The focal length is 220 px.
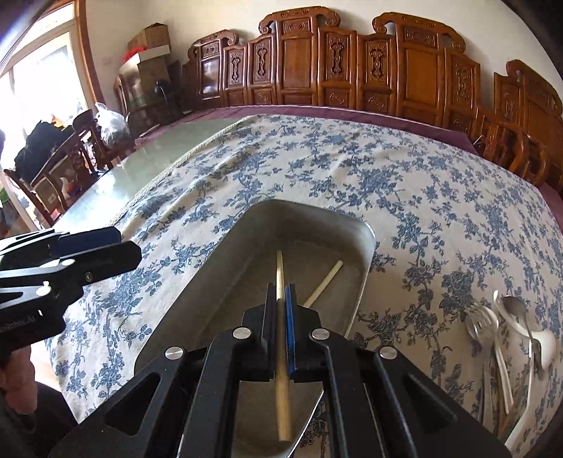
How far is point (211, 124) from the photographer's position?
0.637 m

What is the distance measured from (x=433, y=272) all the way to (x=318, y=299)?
0.434ft

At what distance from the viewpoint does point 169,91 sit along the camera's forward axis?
1265 millimetres

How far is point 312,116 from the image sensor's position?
90.7cm

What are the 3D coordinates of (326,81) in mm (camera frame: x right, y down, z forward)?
(259, -866, 959)

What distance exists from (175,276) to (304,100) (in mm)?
1232

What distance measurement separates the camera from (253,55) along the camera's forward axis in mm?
1032

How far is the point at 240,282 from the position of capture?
21.4 cm

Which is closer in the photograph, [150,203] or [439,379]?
[439,379]

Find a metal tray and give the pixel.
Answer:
(229, 282)

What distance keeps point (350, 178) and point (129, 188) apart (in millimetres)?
481

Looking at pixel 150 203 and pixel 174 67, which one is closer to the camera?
pixel 150 203

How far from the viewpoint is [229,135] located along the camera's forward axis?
495mm

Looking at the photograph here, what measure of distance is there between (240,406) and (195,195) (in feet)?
0.997

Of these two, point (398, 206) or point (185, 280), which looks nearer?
point (185, 280)

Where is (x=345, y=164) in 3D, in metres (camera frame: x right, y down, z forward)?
(0.112, -0.126, 0.345)

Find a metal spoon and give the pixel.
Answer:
(513, 306)

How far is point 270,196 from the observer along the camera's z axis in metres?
0.306

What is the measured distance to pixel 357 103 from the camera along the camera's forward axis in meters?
0.955
